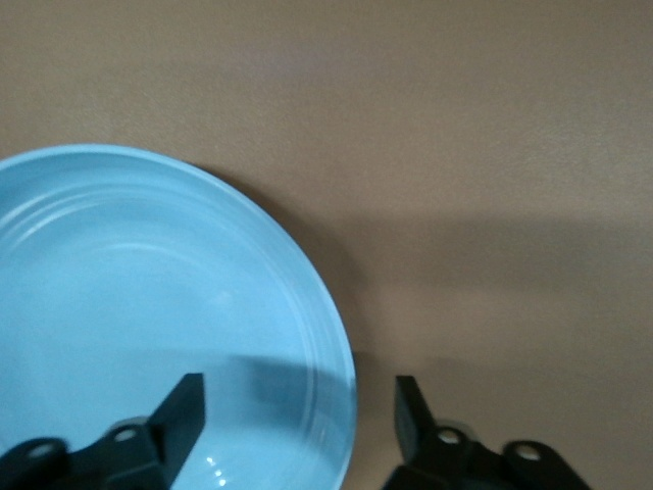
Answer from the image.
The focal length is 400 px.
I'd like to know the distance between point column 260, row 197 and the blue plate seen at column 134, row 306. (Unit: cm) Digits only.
7.3

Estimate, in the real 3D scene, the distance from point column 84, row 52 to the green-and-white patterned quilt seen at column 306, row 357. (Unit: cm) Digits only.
Green-and-white patterned quilt not found

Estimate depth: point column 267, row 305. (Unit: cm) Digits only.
16.5

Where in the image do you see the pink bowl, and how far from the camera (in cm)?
Not in the image

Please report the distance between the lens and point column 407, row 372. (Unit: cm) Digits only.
17.4

